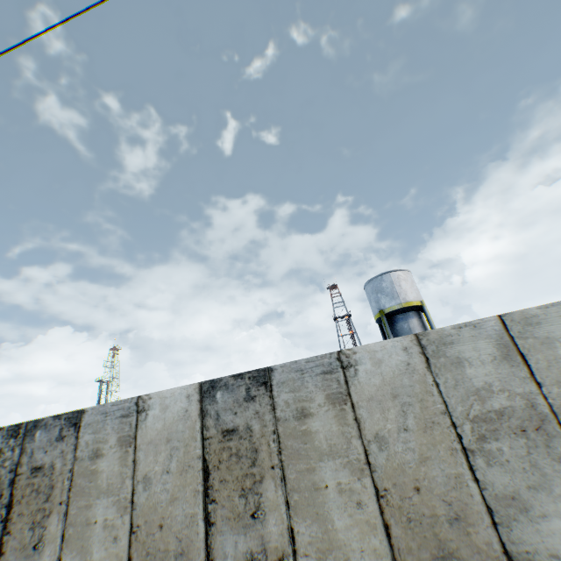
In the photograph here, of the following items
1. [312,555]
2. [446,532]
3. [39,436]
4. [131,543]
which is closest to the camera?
[446,532]

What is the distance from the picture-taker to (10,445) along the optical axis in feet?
17.5

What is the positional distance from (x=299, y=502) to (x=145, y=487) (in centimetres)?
247

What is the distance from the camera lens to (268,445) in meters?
4.23

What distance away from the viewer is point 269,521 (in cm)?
384

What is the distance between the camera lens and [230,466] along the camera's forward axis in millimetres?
4246

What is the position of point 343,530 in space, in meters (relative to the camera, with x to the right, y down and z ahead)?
(0.81, 3.22, 3.61)

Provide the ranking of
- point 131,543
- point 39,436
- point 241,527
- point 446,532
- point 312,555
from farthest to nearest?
1. point 39,436
2. point 131,543
3. point 241,527
4. point 312,555
5. point 446,532

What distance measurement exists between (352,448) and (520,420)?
2177 millimetres

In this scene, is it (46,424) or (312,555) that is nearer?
(312,555)

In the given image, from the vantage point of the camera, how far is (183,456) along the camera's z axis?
176 inches

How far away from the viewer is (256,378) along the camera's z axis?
185 inches

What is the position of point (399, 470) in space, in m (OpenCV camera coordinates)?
(1.58, 2.52, 3.72)

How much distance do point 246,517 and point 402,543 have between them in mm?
2030

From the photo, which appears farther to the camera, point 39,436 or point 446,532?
point 39,436

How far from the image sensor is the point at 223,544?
12.7 feet

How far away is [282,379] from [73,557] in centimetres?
413

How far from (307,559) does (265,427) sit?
5.27 ft

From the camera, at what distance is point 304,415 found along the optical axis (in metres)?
4.28

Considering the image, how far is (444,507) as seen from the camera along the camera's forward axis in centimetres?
346

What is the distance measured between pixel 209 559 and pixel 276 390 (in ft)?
7.68

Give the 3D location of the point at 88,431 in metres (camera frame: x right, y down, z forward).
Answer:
(-3.45, 2.73, 5.06)

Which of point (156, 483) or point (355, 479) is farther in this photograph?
point (156, 483)
